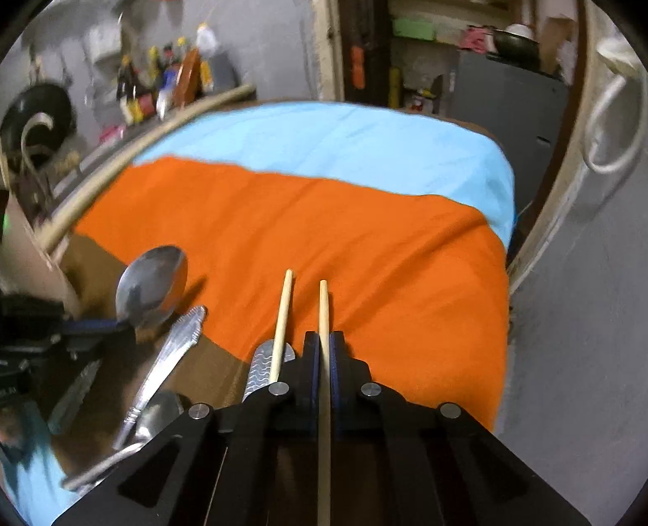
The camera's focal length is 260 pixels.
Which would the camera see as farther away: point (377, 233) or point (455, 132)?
Point (455, 132)
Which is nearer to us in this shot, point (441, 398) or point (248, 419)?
Point (248, 419)
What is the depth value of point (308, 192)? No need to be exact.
204 millimeters
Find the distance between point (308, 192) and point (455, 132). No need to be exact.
187 millimeters
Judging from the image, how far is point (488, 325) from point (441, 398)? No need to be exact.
56 millimeters
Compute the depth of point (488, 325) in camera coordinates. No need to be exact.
128 millimeters
